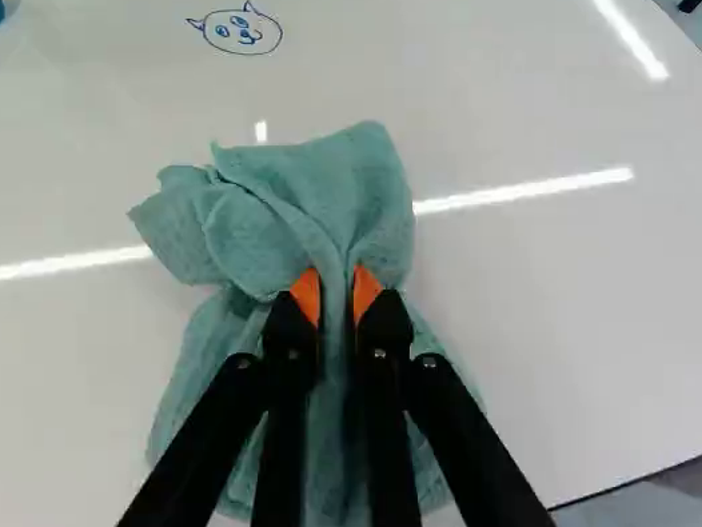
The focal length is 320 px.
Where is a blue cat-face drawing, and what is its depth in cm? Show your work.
Pixel: (243, 32)
Edge pixels: (208, 42), (275, 21)
Apparent span = √((275 - 208)² + (42 - 21)²) = 70 px
True span ≈ 7.2 cm
Depth = focal length · true span / apparent span = 320 · 7.2 / 70 = 32.9 cm
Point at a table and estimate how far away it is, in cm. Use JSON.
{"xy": [535, 282], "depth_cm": 21.5}
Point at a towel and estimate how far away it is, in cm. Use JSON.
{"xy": [322, 180], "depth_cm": 19.0}
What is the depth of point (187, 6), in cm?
33.9
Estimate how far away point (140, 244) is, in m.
0.228
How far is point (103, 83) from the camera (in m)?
0.294
